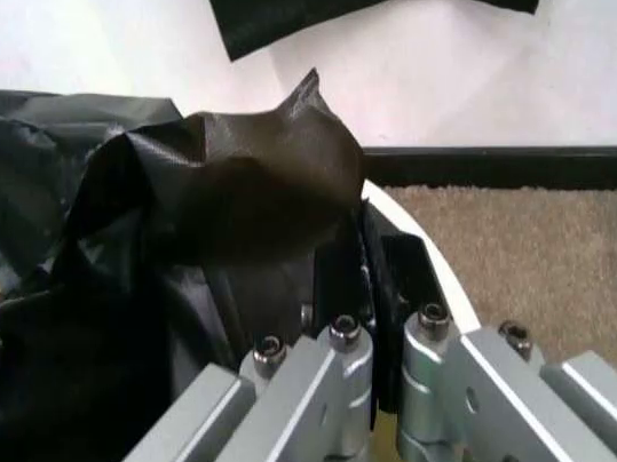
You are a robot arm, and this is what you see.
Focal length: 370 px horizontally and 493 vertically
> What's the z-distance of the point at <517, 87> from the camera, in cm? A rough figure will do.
40 centimeters
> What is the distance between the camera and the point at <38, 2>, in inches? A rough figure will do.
19 inches
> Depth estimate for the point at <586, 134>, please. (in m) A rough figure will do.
0.42 meters
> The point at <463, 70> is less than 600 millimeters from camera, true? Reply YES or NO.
YES
